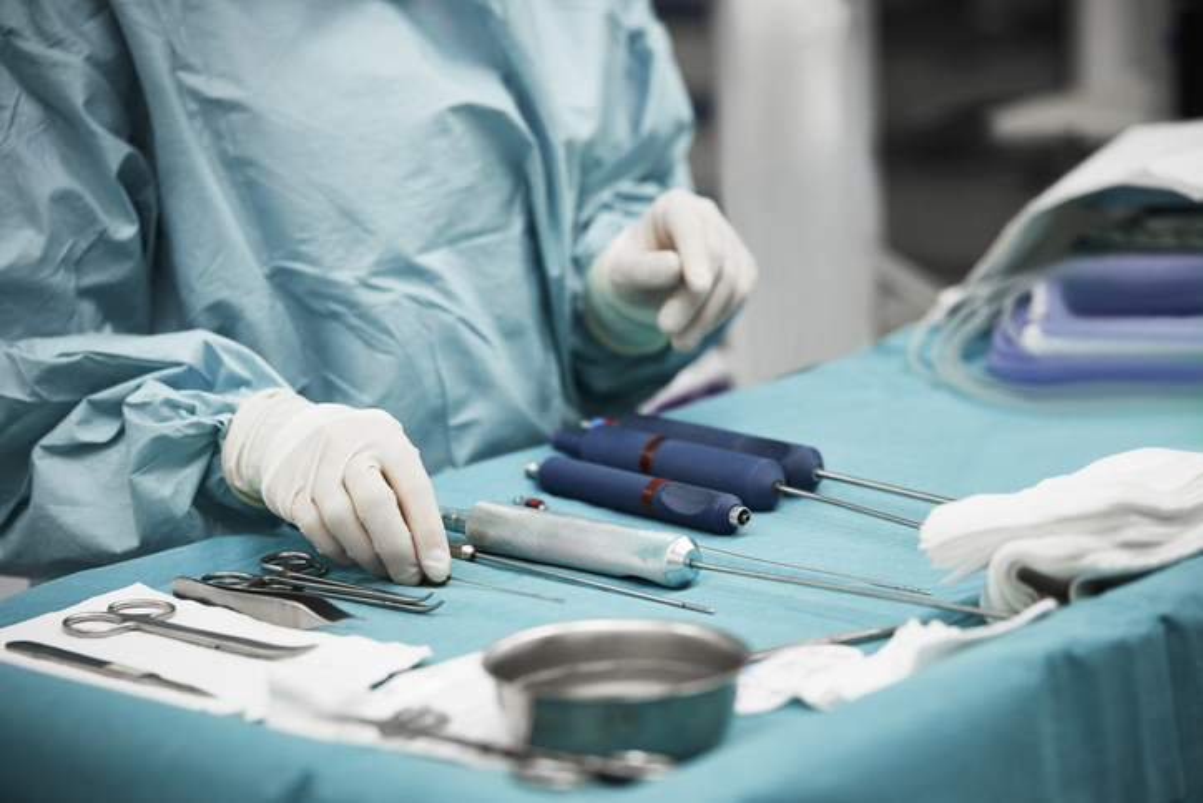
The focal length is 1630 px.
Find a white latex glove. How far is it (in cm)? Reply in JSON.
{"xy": [339, 482], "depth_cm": 101.2}
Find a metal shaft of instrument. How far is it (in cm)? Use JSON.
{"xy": [859, 591], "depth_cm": 91.7}
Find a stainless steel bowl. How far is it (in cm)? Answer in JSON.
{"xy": [617, 685], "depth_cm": 77.1}
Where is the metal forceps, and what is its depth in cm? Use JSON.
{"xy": [160, 627], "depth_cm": 90.1}
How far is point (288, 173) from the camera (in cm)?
126.7
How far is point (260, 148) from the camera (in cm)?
125.7
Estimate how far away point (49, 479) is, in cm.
110.4
